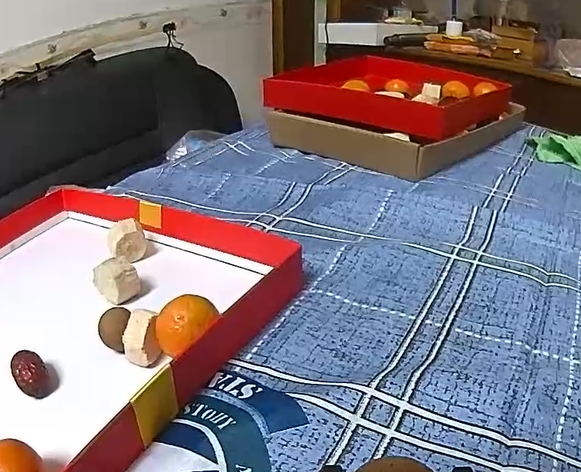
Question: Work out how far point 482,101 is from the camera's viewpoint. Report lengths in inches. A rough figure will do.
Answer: 20

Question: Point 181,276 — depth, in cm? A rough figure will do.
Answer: 30

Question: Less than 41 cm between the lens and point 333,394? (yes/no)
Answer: yes

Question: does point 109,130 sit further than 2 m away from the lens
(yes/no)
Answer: no

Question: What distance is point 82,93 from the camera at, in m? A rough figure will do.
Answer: 1.14

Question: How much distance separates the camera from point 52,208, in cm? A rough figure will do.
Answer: 39

